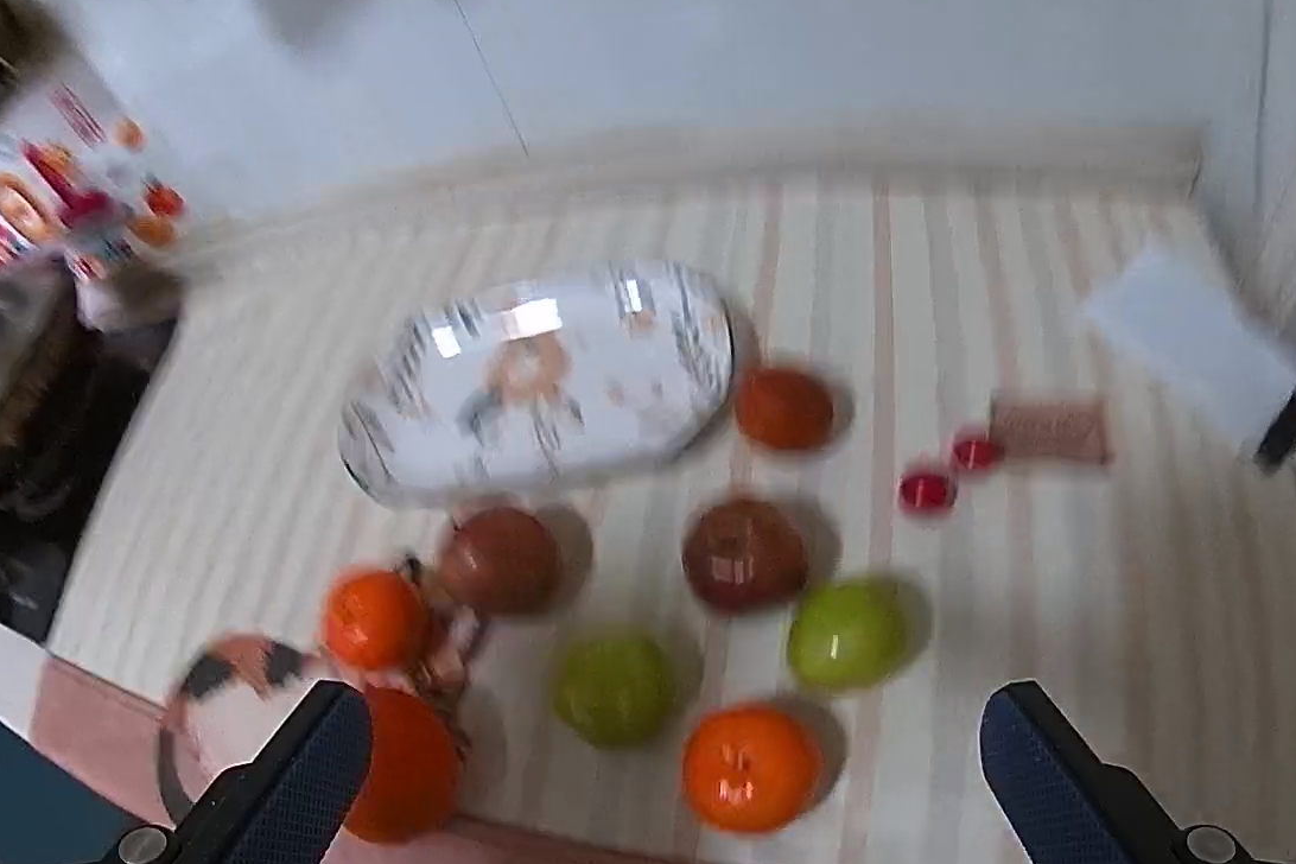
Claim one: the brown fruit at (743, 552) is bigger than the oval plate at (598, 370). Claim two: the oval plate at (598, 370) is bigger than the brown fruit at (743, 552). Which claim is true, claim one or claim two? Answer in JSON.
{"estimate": "claim two"}
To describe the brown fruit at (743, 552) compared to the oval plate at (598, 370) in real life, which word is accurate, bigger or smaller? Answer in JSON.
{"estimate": "smaller"}
